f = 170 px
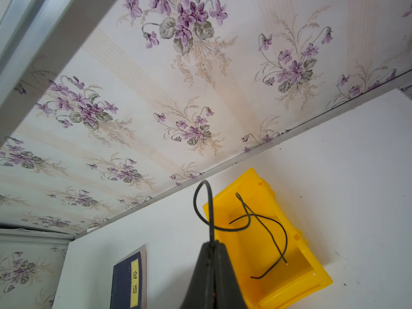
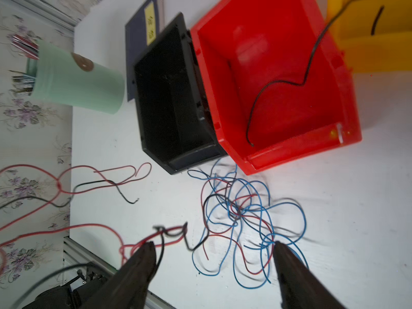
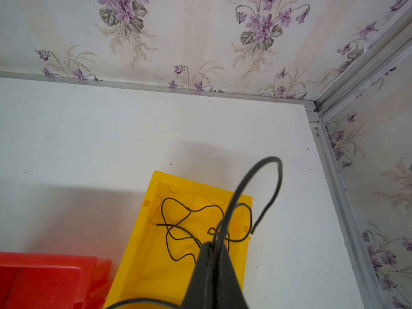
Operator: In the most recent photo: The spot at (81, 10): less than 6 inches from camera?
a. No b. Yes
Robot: a. No
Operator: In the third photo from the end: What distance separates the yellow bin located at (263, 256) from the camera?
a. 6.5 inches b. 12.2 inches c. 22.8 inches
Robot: b. 12.2 inches
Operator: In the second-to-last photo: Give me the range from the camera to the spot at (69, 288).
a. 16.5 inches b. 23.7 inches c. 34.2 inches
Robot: a. 16.5 inches
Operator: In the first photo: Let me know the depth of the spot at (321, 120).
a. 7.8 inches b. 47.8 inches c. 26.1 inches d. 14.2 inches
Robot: d. 14.2 inches
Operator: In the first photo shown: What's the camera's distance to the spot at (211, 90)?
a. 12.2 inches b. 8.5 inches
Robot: a. 12.2 inches
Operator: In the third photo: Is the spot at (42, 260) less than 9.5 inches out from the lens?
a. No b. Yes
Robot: b. Yes
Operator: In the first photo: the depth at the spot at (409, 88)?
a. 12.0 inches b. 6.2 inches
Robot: a. 12.0 inches
